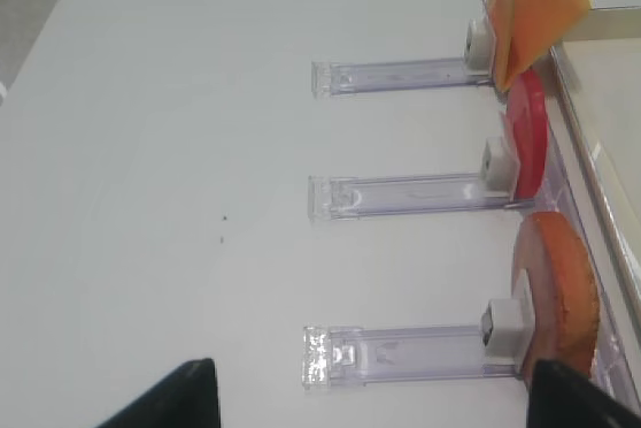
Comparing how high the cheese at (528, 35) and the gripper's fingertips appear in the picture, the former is higher.
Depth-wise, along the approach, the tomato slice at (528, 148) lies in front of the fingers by 25.2 centimeters.
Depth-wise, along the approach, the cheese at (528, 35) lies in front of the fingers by 36.8 centimeters.
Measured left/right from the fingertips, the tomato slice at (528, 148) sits 10.3 centimeters to the right.
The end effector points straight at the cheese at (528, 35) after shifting 12.7 centimeters to the right and 6.5 centimeters up.
